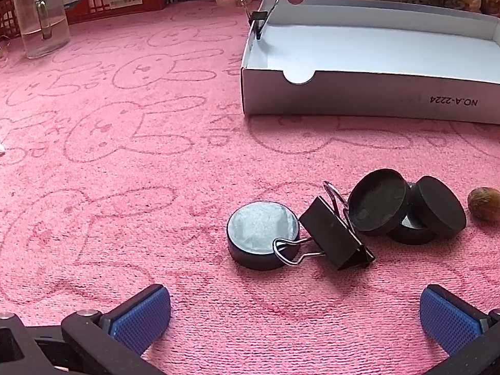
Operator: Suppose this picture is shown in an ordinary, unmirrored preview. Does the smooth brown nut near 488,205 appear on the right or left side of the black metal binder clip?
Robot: Right.
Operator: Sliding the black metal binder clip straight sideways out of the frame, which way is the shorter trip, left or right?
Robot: Right.
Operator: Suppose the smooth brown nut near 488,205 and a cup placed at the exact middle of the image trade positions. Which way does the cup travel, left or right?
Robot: Right.
